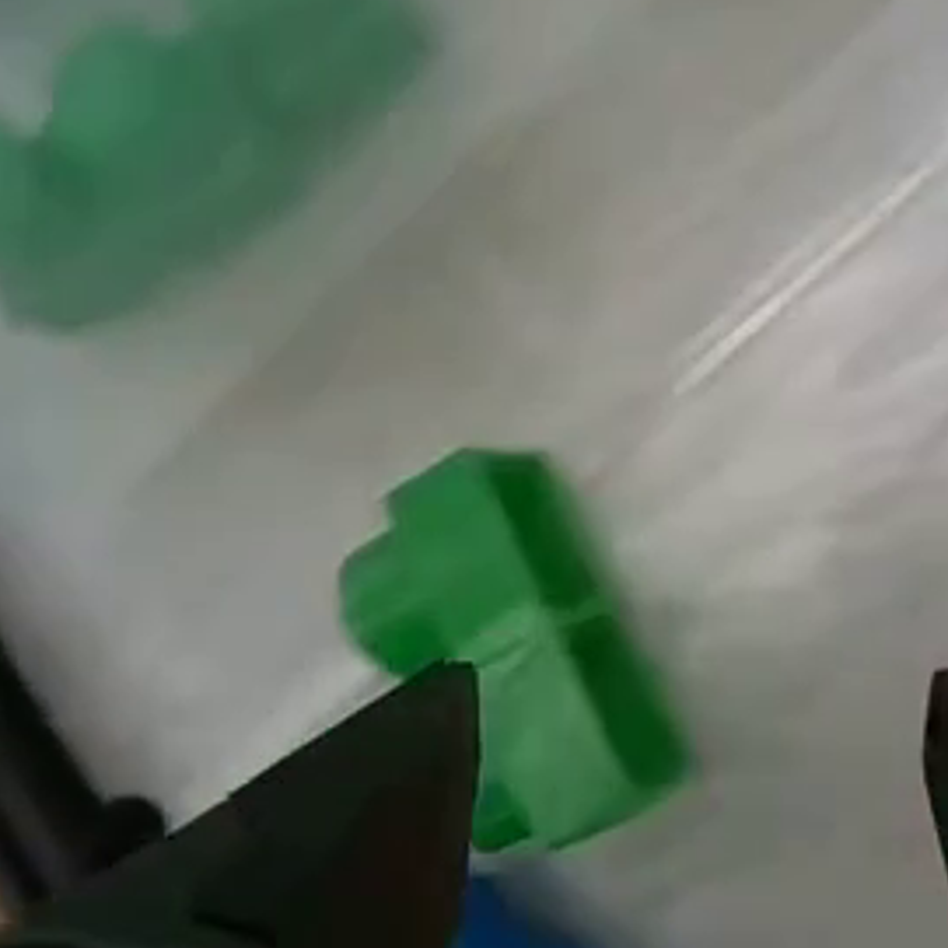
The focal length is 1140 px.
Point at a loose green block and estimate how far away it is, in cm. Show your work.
Pixel: (512, 648)
Endpoints: (410, 481), (615, 827)
Span in pixels = sqrt((615 - 410)^2 + (827 - 481)^2) = 402 px
Real span: about 6.7 cm
Distance = focal length * real span / span in pixels = 1140 * 6.7 / 402 = 19.0 cm
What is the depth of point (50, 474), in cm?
24.8
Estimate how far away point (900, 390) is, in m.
0.20
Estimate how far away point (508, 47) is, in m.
0.22
